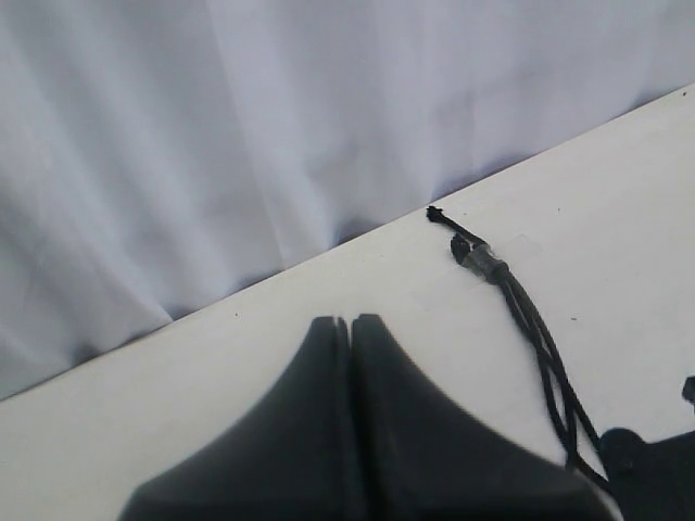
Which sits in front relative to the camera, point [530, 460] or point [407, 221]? Point [530, 460]
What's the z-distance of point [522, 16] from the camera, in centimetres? 54.3 centimetres
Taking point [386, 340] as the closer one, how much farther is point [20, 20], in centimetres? 25.2 centimetres
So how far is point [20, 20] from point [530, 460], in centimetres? 41.2 centimetres
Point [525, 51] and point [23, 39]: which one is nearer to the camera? Point [23, 39]
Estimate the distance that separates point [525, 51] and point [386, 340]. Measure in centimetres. 54.8 centimetres
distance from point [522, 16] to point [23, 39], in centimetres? 44.3 centimetres
